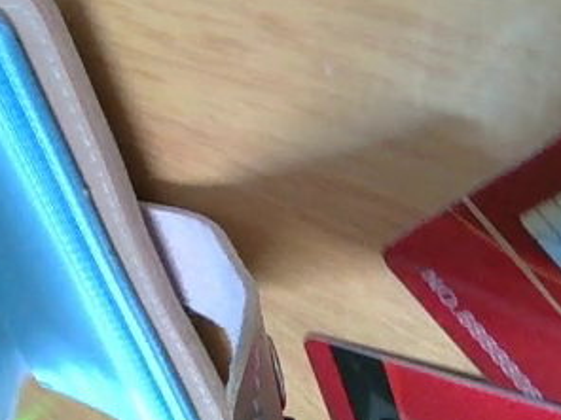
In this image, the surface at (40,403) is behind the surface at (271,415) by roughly 0.167 m.
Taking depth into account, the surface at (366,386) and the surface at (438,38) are 0.065 m apart.
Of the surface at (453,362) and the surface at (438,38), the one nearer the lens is the surface at (438,38).
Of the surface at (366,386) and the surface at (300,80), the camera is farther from the surface at (366,386).
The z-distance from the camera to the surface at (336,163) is 0.100 m.
